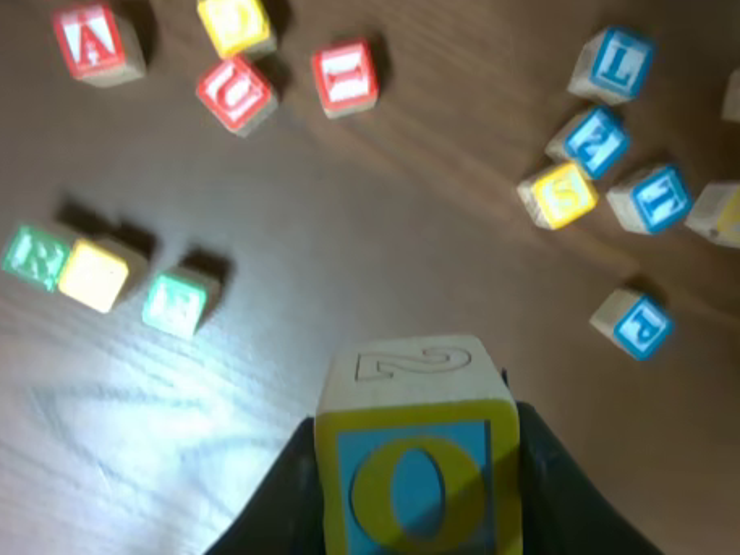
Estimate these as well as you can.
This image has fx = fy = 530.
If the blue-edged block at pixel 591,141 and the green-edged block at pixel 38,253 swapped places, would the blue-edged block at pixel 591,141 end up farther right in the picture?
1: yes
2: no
2: no

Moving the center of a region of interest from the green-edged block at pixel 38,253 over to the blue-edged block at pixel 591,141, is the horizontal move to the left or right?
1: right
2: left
1: right

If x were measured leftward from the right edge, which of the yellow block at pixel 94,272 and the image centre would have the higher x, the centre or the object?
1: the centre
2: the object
2: the object

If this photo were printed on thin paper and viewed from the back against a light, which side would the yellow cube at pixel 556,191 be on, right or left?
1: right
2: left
2: left

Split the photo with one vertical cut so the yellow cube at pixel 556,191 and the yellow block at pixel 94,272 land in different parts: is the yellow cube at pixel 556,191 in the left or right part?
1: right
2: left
1: right

